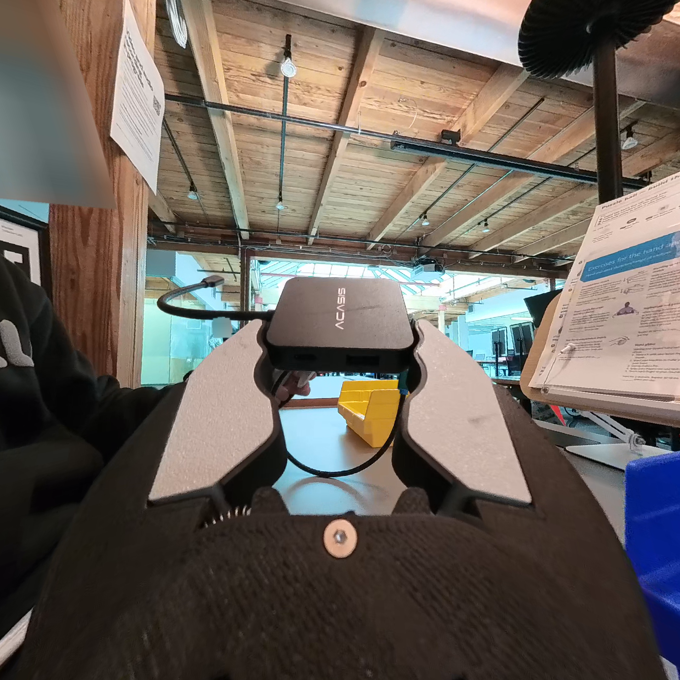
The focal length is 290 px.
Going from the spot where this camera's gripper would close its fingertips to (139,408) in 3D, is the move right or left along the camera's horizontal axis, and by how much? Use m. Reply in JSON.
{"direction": "left", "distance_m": 0.269}

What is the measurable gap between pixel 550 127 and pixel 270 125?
312.1 centimetres

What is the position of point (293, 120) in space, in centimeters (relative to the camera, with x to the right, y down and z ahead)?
(-41.7, -195.2, 253.8)

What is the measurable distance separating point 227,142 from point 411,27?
2440 millimetres

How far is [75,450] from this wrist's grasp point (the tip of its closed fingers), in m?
0.356

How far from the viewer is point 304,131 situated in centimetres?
323.8

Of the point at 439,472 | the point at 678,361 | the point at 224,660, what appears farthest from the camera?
the point at 678,361

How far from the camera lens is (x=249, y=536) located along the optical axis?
0.050 m

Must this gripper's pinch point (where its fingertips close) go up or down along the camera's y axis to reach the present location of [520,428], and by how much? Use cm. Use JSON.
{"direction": "down", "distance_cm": 3.1}

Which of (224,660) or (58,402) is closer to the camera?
(224,660)

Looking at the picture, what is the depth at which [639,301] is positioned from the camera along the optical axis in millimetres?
419

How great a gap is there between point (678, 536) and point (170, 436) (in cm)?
24.4

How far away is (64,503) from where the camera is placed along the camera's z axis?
27.9cm

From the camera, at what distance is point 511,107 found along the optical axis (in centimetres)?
292.1

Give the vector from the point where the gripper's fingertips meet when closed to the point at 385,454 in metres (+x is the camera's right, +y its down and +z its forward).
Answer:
(0.073, 0.194, 0.319)

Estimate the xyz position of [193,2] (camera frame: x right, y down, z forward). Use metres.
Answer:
(-0.940, -2.169, 1.832)

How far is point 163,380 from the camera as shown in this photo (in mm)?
4985

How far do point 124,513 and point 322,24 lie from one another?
3.266 metres

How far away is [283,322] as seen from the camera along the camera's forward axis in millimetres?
121

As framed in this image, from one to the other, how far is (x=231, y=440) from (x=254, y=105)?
3.818m

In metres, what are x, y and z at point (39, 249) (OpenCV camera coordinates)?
(-0.713, -0.214, 0.677)

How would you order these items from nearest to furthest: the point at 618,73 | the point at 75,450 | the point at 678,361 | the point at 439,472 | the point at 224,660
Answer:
the point at 224,660
the point at 439,472
the point at 75,450
the point at 678,361
the point at 618,73

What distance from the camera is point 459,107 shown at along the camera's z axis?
9.581 feet

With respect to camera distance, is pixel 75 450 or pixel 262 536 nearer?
pixel 262 536

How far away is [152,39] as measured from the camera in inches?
38.93

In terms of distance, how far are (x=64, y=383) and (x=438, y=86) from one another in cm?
362.0

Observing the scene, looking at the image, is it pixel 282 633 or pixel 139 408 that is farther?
pixel 139 408
